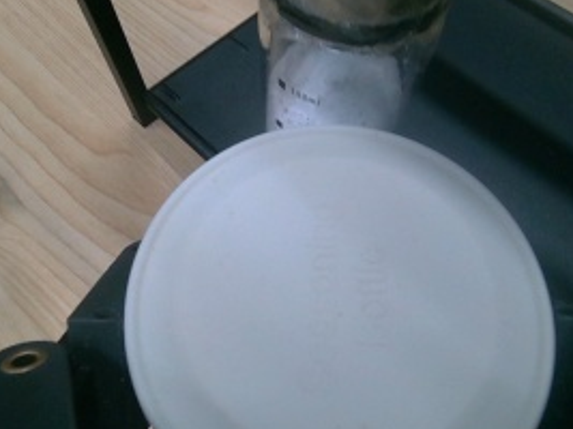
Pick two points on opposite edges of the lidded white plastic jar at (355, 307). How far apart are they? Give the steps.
Physical size ≈ 6.6 cm
Endpoints: (125, 307), (550, 307)
Apparent size = 550 - 125 = 425 px
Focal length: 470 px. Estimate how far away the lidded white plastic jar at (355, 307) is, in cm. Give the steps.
Distance from the camera = focal length × physical size / apparent size = 470 × 6.6 / 425 = 7.3 cm
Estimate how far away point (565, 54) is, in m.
0.292
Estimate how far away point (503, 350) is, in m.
0.069
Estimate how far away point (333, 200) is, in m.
0.079
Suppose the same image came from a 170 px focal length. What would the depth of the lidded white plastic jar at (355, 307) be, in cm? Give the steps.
Distance from the camera = focal length × physical size / apparent size = 170 × 6.6 / 425 = 2.6 cm
